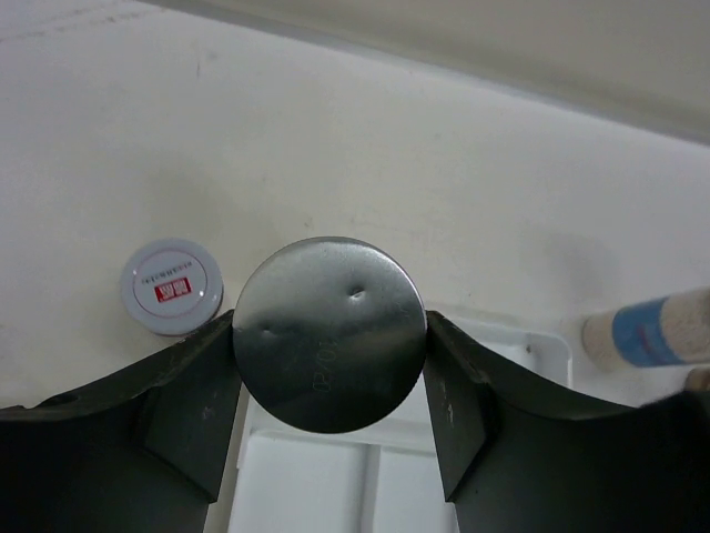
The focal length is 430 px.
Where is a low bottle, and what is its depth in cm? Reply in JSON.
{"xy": [661, 332], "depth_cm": 35.0}
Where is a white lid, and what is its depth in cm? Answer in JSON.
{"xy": [171, 278], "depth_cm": 27.2}
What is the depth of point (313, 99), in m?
0.446
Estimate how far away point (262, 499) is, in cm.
32.9
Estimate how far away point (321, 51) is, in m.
0.466
